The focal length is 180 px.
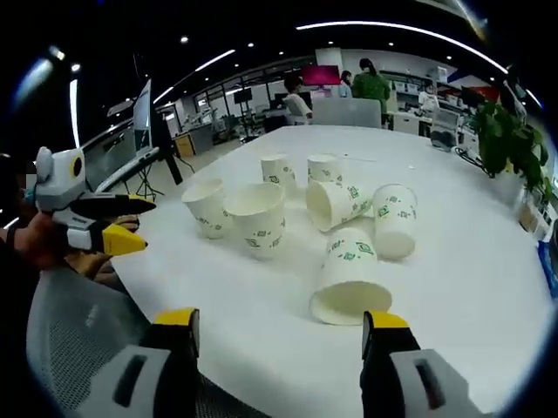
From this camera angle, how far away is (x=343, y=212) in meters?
0.238

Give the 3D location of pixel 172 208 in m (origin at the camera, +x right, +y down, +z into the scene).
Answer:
(-0.290, -0.041, 0.431)

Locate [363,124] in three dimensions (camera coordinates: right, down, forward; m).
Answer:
(0.499, -0.597, 0.904)

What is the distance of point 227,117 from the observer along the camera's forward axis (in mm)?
4777

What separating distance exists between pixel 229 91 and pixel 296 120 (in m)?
4.502

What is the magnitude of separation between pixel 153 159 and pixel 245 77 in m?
6.026

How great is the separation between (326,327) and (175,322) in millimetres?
141

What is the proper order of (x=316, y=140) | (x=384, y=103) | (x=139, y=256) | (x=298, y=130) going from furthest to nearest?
(x=384, y=103)
(x=298, y=130)
(x=316, y=140)
(x=139, y=256)

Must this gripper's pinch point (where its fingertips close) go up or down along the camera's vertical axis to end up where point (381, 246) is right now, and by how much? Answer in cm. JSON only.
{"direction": "up", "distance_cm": 2.8}

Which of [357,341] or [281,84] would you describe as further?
[281,84]

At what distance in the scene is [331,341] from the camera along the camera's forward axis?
0.145 metres

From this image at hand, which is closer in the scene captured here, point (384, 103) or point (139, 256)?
point (139, 256)

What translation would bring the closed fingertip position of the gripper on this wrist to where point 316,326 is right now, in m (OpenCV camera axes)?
(0.025, 0.049, 0.034)

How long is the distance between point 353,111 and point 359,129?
0.167m

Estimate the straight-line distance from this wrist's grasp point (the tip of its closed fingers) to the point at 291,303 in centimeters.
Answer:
6.9

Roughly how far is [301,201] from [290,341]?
25.0cm

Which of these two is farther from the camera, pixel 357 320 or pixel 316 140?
pixel 316 140

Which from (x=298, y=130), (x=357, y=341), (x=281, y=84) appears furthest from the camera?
(x=281, y=84)

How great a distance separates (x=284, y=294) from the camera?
19.8 cm

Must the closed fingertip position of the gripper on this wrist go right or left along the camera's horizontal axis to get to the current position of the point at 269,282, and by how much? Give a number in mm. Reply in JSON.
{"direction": "left", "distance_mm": 24}

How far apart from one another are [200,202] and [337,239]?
7.48 inches

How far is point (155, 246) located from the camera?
1.026 ft

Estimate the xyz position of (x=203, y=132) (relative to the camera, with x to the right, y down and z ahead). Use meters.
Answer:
(-2.087, -2.489, 4.236)

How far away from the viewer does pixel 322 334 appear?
0.504 feet

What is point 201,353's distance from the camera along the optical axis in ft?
0.484

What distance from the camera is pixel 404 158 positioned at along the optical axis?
46.4 cm

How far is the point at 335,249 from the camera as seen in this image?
16.7cm
